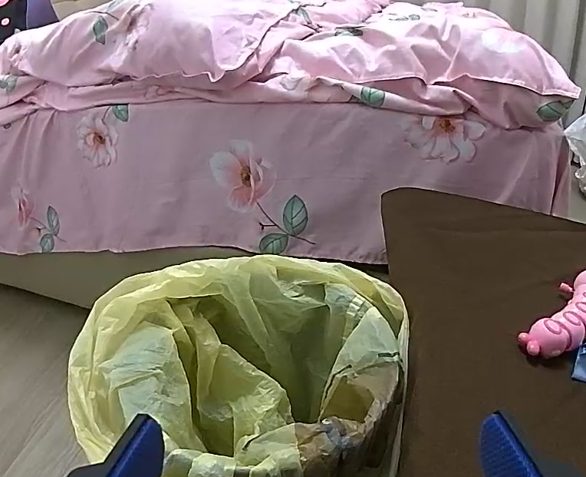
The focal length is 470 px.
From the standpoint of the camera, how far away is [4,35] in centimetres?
154.1

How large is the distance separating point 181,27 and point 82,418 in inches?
21.97

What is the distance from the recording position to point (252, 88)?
0.674 m

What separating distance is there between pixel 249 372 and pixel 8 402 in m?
0.833

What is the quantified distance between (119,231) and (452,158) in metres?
0.640

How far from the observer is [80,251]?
3.215 feet

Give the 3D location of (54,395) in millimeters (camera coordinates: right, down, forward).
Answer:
(-533, 327, 905)

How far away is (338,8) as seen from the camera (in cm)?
106.4

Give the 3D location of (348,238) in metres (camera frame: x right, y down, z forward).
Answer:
(0.088, -0.001, 0.743)

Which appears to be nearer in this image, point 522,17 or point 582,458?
point 582,458

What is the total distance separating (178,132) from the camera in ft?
2.484

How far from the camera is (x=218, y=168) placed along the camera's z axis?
0.762 meters

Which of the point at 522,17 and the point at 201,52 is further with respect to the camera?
the point at 522,17

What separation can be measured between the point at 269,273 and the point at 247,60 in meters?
0.373

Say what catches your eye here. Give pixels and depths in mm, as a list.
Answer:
- bin (248, 394): 379 mm

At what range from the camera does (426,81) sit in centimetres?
60.8

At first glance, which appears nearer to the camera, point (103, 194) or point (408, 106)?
point (408, 106)

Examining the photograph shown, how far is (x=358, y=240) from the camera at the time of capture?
739mm
